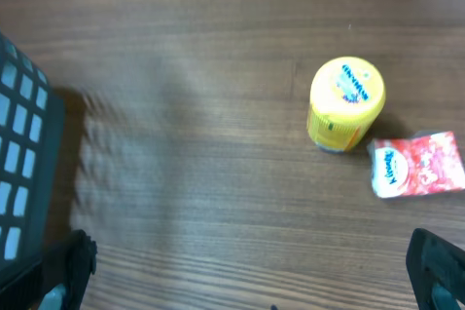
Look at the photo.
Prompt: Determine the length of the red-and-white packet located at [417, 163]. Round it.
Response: 7 centimeters

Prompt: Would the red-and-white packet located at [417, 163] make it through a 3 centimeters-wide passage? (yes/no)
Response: no

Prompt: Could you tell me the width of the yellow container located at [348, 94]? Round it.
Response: 5 centimeters

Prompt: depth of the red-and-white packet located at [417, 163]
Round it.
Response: 27 centimeters

